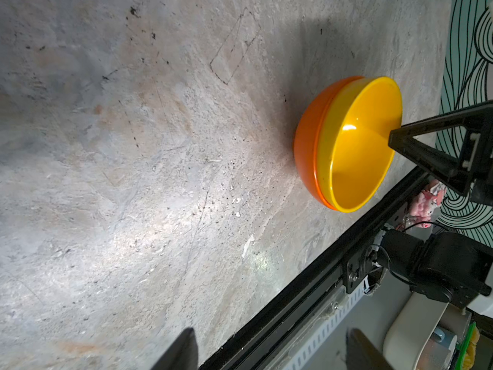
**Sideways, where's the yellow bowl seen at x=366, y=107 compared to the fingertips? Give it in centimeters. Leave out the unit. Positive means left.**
-9.3

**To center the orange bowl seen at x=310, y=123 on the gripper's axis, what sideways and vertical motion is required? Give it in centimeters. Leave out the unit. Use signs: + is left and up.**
[-3.5, 4.3]

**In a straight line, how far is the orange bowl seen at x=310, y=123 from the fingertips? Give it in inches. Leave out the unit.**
6.1

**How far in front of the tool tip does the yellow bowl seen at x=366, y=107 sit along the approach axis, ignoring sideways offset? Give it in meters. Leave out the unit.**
0.188

